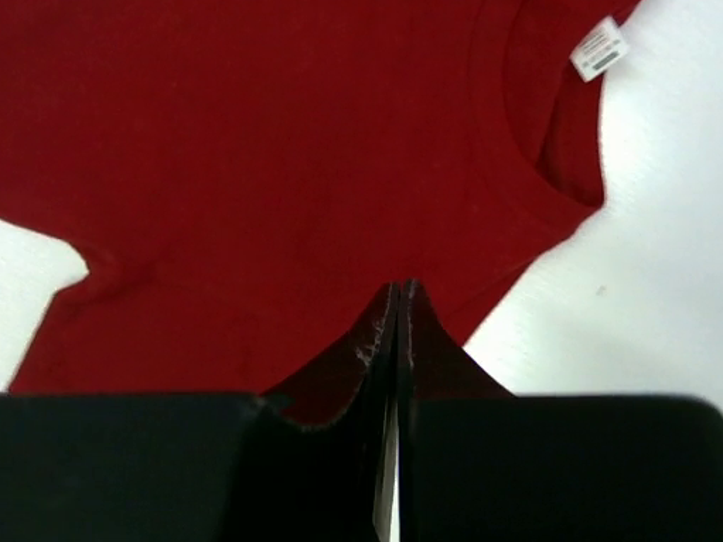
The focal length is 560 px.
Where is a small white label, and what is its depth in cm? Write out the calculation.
Location: (599, 50)
Opposite edges: (587, 36), (611, 65)
Size in the image = sqrt((611 - 587)**2 + (65 - 36)**2) = 38 px
Physical size ~ 1.9 cm
Distance = focal length * physical size / size in the image = 560 * 1.9 / 38 = 28.0 cm
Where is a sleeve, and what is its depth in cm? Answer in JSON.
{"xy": [67, 329], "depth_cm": 33.3}
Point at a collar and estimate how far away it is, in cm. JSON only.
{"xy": [532, 47], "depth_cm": 29.4}
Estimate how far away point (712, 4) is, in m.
0.290
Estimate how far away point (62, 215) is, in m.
0.323
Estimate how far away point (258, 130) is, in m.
0.311
